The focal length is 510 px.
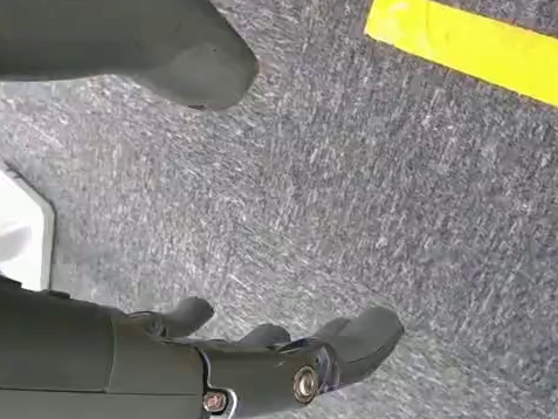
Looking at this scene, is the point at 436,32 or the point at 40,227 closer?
the point at 436,32

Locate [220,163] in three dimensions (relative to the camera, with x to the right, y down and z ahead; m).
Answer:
(-0.099, -0.077, 0.851)

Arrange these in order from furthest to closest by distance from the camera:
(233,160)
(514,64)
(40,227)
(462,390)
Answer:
(40,227) → (233,160) → (462,390) → (514,64)

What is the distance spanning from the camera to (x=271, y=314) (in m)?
0.860

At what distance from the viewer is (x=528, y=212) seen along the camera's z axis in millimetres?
584

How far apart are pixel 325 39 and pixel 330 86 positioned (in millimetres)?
61

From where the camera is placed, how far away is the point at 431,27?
604 mm

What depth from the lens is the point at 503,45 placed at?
563 mm

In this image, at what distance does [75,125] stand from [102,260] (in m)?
0.304

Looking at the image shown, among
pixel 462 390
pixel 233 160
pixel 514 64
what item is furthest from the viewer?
pixel 233 160

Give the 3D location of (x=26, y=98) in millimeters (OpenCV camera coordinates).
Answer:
(-592, -259, 1173)

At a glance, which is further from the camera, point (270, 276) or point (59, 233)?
point (59, 233)

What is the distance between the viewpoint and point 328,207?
74.4cm

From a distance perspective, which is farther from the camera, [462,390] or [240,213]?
[240,213]

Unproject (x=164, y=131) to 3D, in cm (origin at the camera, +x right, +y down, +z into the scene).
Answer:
(-20.8, -14.0, 91.5)

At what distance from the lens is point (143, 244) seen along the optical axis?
1031mm

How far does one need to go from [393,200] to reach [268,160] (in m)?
0.211

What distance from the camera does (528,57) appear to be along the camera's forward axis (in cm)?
55.1

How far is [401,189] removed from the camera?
0.670 meters

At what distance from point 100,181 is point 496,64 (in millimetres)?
804

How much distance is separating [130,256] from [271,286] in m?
0.379

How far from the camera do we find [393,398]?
752mm

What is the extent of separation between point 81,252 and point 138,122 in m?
0.409
